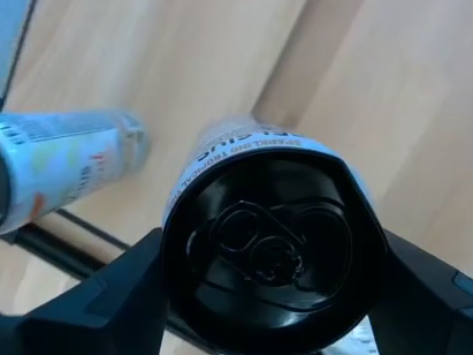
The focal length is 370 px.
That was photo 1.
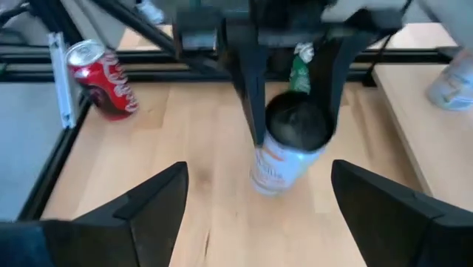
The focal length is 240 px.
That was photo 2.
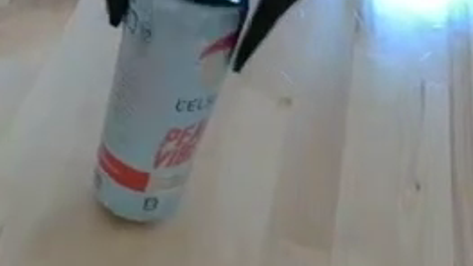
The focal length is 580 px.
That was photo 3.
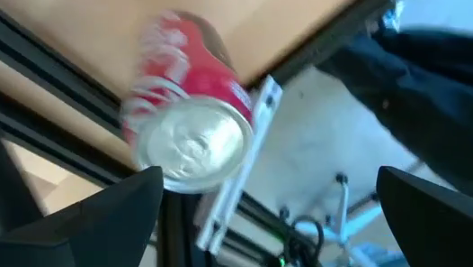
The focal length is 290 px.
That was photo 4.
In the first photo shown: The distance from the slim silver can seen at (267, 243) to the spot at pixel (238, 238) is 0.3 in.
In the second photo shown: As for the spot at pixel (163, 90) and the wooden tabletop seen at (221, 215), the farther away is the spot at pixel (163, 90).
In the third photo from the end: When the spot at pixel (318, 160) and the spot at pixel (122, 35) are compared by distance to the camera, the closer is the spot at pixel (318, 160).
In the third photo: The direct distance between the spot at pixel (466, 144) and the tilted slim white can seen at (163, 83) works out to 12.6 in.
